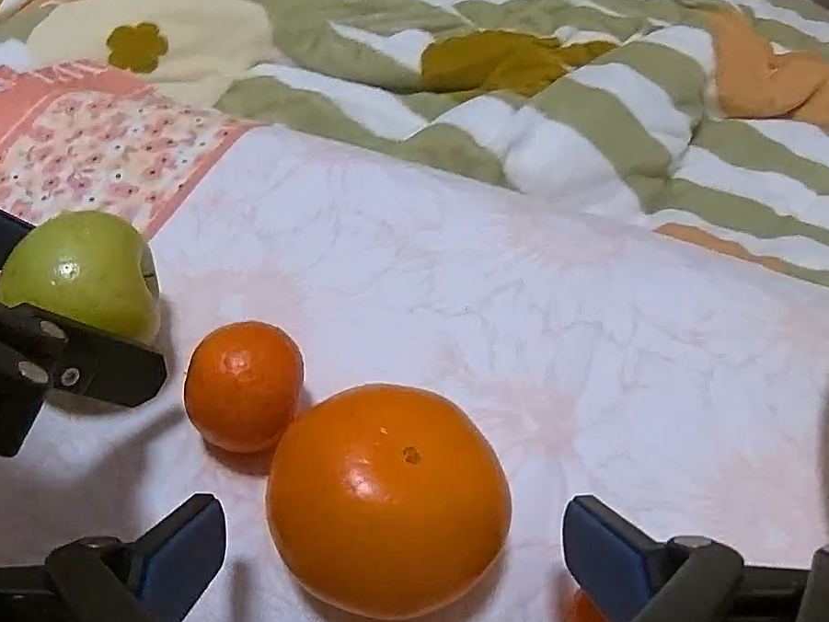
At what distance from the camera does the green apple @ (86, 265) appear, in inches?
7.2 inches

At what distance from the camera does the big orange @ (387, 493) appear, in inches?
5.9 inches

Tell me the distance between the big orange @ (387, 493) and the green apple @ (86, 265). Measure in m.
0.109 metres

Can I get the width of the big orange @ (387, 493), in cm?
5.6 centimetres

